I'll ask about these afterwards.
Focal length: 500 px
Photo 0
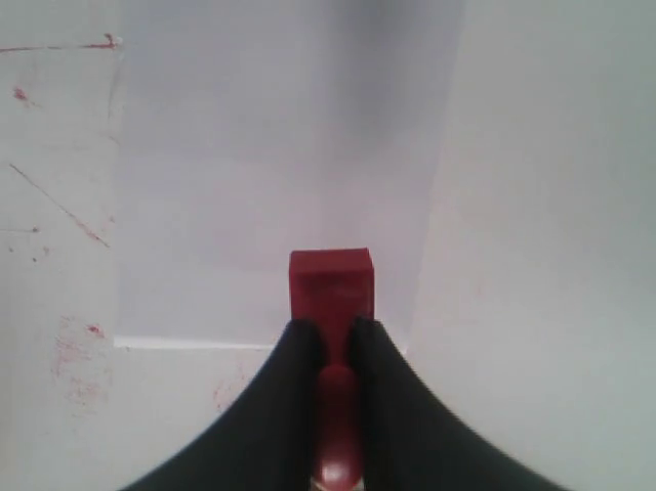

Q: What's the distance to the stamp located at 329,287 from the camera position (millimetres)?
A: 114
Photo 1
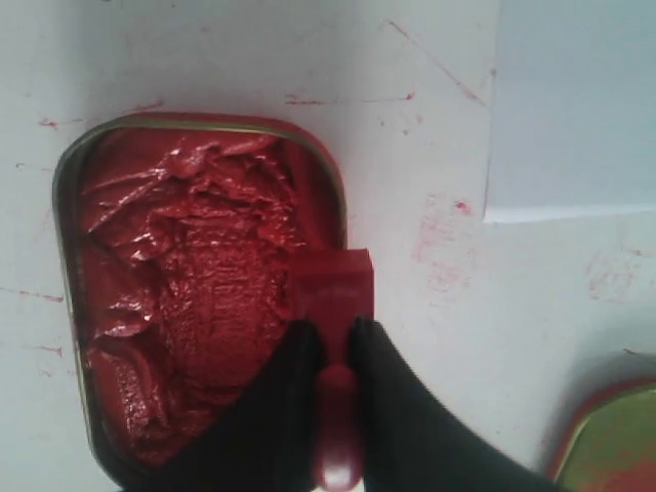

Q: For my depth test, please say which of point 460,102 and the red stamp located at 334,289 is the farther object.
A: point 460,102
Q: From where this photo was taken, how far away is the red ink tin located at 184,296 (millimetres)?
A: 167
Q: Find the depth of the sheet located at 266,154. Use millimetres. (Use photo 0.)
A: 161
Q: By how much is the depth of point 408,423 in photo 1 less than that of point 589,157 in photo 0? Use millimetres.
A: 94
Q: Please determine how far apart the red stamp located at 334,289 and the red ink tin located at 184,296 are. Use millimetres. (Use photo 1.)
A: 72
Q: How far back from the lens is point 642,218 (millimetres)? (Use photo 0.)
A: 177
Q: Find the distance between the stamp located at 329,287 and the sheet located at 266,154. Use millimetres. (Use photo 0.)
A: 63
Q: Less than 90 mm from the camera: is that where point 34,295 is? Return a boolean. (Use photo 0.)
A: false
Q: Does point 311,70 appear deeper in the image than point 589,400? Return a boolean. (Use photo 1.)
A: false
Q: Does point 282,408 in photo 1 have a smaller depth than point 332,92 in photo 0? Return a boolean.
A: true
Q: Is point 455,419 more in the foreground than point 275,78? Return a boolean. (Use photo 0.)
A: true
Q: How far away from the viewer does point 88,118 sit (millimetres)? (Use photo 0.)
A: 154
